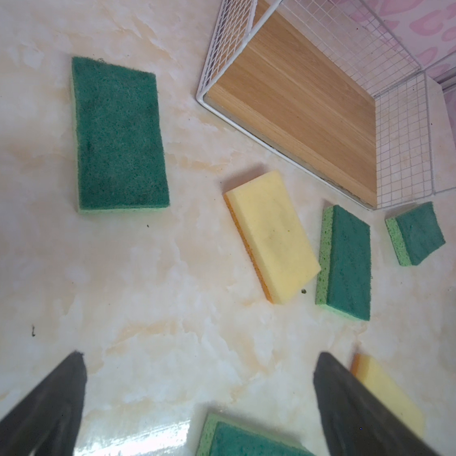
**To line the dark green sponge at pixel x=344, y=254 up vertically with the yellow sponge at pixel x=260, y=205 in the picture, must the dark green sponge at pixel x=344, y=254 slide to the left?**
yes

**In a horizontally flipped copy of this image, which side of the dark green sponge at pixel x=344, y=254 would the yellow sponge at pixel x=260, y=205 be on, left or right?**
right

